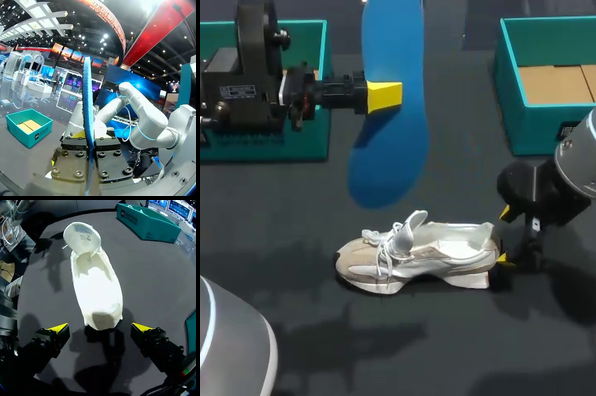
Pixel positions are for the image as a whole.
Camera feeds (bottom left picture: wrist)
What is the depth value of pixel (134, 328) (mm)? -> 98 mm.
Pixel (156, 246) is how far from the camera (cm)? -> 29.7 cm.
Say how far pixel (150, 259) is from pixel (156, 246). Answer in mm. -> 132 mm.
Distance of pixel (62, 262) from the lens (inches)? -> 11.4 in.
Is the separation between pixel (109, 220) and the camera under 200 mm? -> No.
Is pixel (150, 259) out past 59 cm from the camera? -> No.
